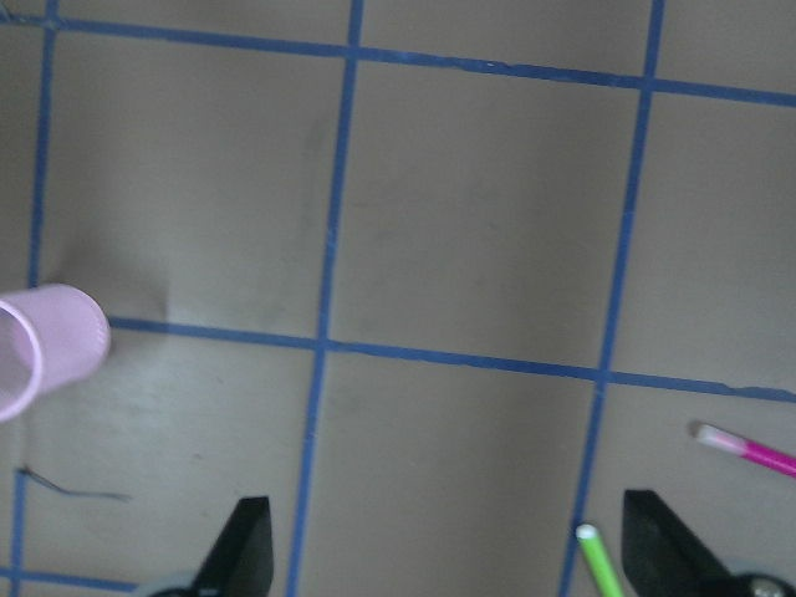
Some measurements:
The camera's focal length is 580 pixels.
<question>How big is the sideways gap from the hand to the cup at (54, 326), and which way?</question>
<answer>Left 26.3 cm</answer>
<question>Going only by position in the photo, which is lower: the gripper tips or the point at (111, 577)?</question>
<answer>The point at (111, 577)</answer>
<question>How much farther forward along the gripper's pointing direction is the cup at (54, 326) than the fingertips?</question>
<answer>25.9 cm</answer>
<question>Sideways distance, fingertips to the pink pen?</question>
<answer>Right 28.0 cm</answer>
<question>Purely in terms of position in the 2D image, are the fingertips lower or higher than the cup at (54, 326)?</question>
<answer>Lower</answer>
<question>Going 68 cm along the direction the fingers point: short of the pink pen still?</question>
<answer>No</answer>
